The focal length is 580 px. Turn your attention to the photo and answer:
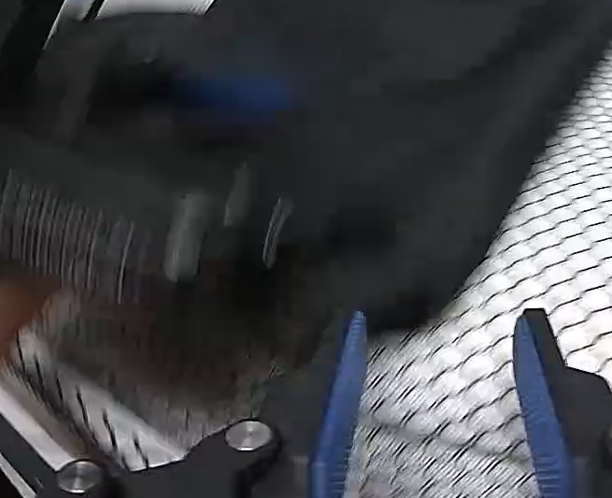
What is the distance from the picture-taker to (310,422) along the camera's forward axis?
0.089 meters

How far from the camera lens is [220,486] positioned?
2.93 inches

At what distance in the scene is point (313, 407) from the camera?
0.092m

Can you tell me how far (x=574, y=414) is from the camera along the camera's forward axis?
8.2cm

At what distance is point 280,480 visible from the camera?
79mm

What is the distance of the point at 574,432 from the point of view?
7.9 cm
